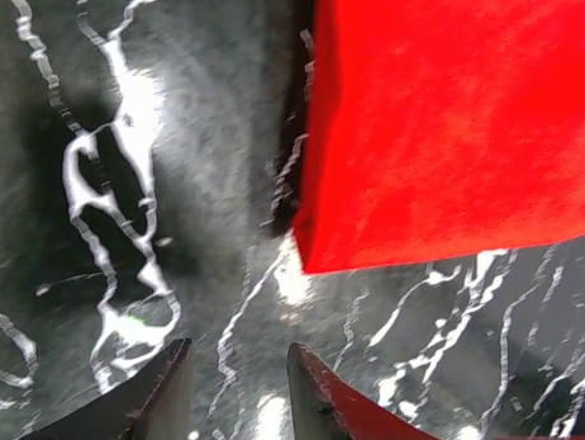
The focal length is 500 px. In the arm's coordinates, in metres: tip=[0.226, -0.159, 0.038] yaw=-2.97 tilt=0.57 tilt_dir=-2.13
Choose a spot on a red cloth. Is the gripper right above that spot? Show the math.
Red cloth: pixel (479, 114)
Going straight down, the gripper lands at: (207, 314)
Error right in the picture ~ 0.087 m
Error up in the picture ~ 0.066 m
Picture right, in the arm's axes = (cos(yaw), sin(yaw)) = (cos(-2.97), sin(-2.97)) = (-0.985, -0.171)
Picture up, in the arm's axes = (-sin(yaw), cos(yaw)) = (0.171, -0.985)
Move = error right * picture right + error up * picture up = 0.087 * (-0.985, -0.171) + 0.066 * (0.171, -0.985) = (-0.074, -0.080) m
Goal = tip + move = (0.226, -0.159) + (-0.074, -0.080) = (0.152, -0.239) m
Distance to move = sqrt((-0.074)**2 + (-0.080)**2) = 0.109 m
Lined up (within 0.02 m)? 0.109 >= 0.02, so no
